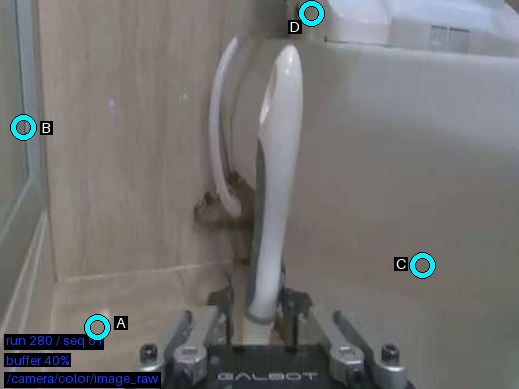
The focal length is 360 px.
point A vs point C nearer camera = point C
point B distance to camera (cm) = 56
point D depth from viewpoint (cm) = 48
